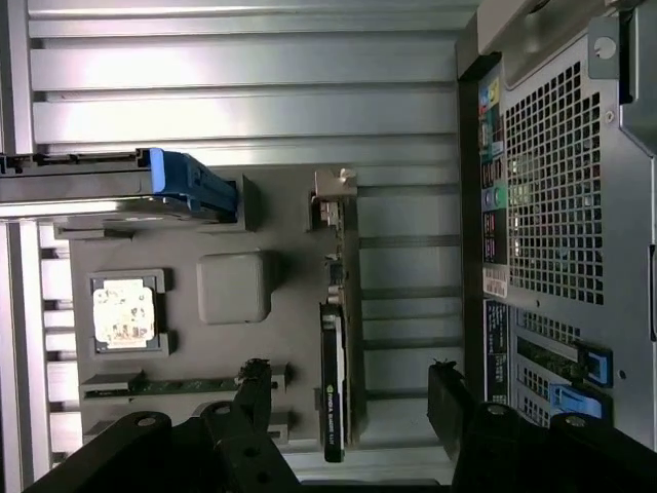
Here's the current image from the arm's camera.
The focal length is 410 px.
distance camera the thin dark gpu card at [331, 379]
1) 0.13 m 2) 0.23 m
Answer:
2) 0.23 m
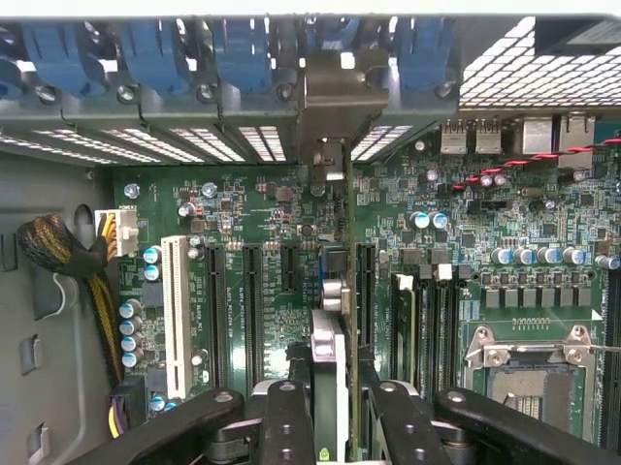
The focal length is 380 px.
distance camera the CPU socket at [529, 363]
1) 0.37 m 2) 0.64 m 3) 0.22 m
Answer:
3) 0.22 m
